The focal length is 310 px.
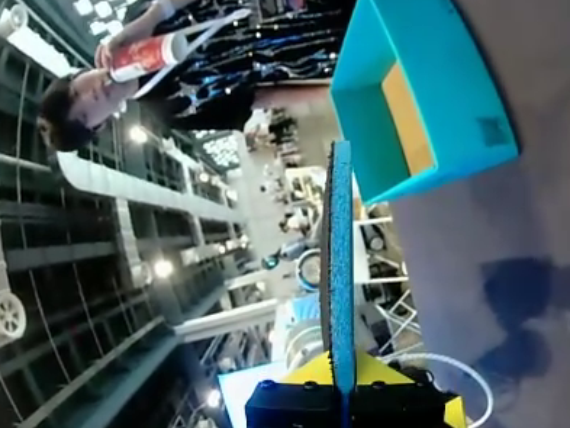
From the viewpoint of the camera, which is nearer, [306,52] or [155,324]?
[306,52]

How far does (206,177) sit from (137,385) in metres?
5.351

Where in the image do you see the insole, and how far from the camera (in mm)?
(338, 258), 89 mm

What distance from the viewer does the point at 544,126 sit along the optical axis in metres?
0.256

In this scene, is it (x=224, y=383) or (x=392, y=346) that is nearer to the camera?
(x=224, y=383)

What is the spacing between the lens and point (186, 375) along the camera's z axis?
6.495m

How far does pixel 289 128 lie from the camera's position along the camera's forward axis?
7.362 metres

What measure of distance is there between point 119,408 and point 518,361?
583.7 cm

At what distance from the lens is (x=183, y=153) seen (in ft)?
26.466

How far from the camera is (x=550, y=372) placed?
0.288 meters

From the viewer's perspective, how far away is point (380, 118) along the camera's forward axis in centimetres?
69.2

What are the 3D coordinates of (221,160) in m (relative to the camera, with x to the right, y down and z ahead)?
(-1.729, -1.427, 7.974)

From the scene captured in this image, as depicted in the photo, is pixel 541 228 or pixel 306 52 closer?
pixel 541 228

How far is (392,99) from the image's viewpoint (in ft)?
2.176

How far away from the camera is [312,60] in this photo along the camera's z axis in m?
0.659

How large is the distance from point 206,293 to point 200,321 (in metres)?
1.124

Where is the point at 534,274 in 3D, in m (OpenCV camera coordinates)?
(0.353, 0.083, 0.324)

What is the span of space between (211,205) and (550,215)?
26.554 feet
